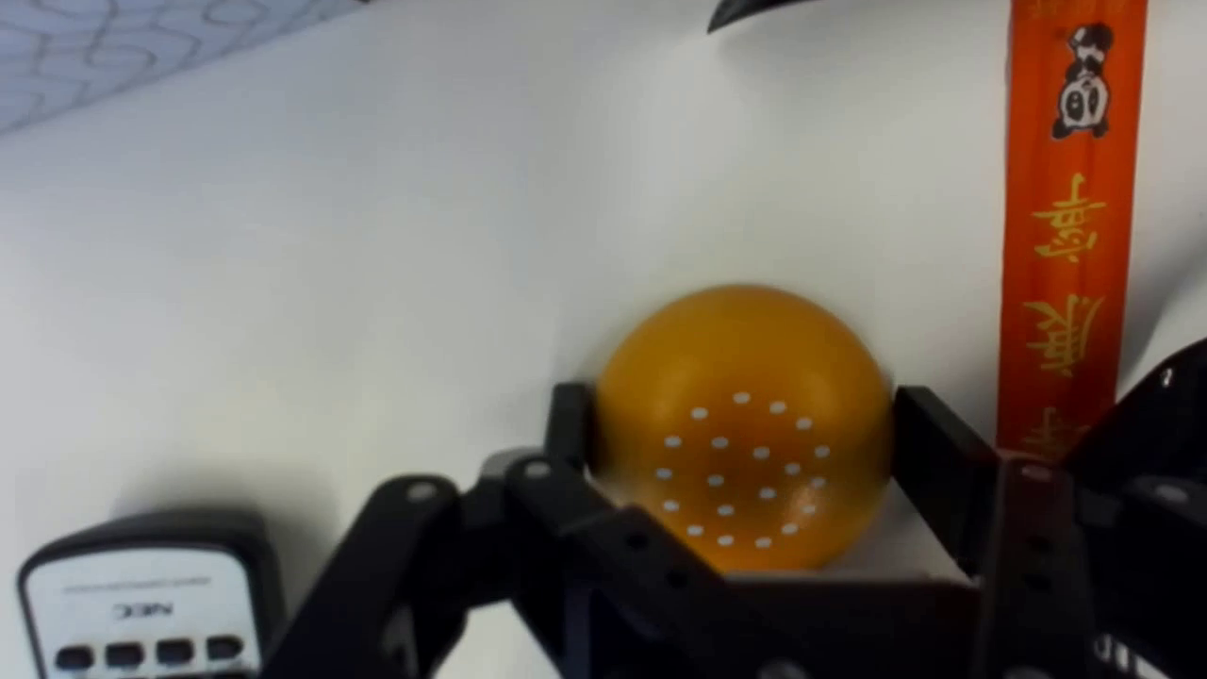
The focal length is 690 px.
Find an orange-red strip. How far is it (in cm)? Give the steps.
Pixel: (1069, 236)
Opposite edges: (1004, 227), (1130, 231)
Size in the image = √((1130 - 1004)² + (231 - 227)²) = 126 px
Real size ≈ 2.8 cm
Depth = focal length · real size / size in the image = 690 · 2.8 / 126 = 15.3 cm
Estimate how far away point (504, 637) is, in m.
0.183
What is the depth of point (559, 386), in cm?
15.5
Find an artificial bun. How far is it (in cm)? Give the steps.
Pixel: (745, 423)
Opposite edges: (628, 333), (873, 515)
Size in the image = √((873 - 628)² + (515 - 333)²) = 305 px
Real size ≈ 7.0 cm
Depth = focal length · real size / size in the image = 690 · 7.0 / 305 = 15.8 cm
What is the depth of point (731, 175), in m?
0.158
